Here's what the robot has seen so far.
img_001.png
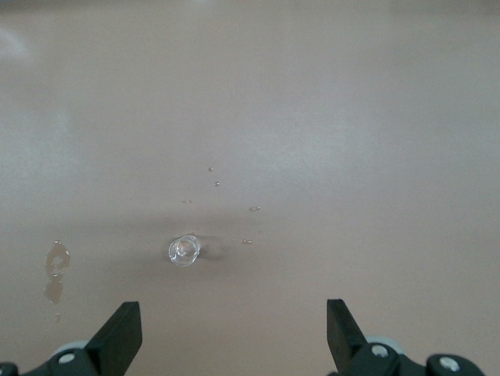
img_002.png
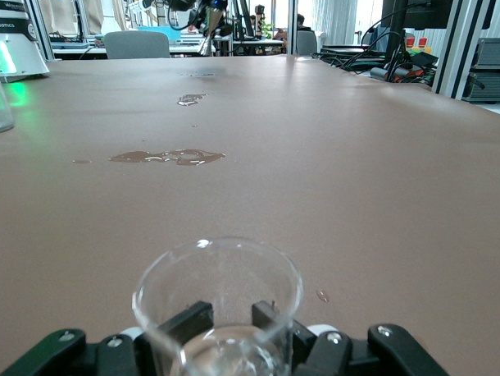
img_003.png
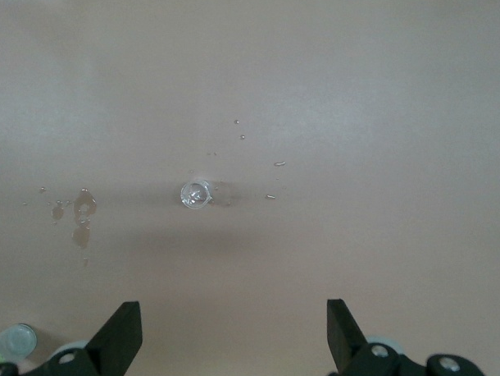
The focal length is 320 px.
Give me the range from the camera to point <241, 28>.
59.0 cm.
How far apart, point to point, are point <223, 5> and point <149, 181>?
36.2 cm.
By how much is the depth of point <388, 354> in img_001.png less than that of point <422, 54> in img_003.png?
47.9 cm.
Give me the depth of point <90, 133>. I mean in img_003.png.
62.7 cm.
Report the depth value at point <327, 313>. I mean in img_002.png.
16.1 cm.
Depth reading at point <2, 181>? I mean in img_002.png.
30.5 cm.
